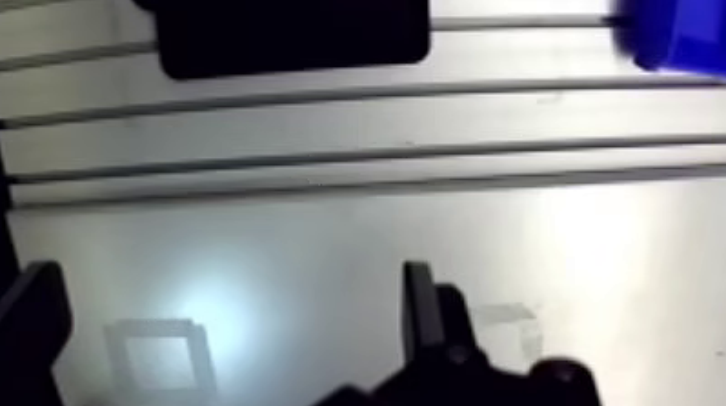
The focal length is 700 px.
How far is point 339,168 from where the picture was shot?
0.554 m

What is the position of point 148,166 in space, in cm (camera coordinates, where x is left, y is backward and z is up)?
(17.6, -55.3, 3.0)

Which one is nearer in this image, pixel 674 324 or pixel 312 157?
pixel 312 157

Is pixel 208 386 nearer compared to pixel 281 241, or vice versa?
pixel 281 241

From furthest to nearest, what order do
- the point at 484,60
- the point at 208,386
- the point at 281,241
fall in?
the point at 208,386 > the point at 281,241 > the point at 484,60

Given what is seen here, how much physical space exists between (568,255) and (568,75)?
0.501 ft

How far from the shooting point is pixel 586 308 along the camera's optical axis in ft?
1.945

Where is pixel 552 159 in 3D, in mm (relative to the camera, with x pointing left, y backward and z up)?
(-153, -551, 35)

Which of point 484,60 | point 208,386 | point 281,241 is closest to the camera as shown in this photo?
point 484,60

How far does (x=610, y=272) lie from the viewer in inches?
22.79

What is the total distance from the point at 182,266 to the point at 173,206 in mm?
54

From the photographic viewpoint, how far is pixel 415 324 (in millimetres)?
138

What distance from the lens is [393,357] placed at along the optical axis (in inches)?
24.07

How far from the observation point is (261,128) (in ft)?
1.768

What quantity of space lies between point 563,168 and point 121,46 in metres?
0.367

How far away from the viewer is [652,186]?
54.9 centimetres

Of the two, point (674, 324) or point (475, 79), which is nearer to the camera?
point (475, 79)

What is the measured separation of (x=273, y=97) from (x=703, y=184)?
36.7 centimetres

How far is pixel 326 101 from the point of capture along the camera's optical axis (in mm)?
534

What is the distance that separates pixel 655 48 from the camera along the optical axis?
465 mm

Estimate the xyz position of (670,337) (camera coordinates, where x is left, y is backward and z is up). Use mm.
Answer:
(-291, -606, -128)

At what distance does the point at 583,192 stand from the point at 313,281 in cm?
23.4

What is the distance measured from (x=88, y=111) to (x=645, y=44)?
441 mm
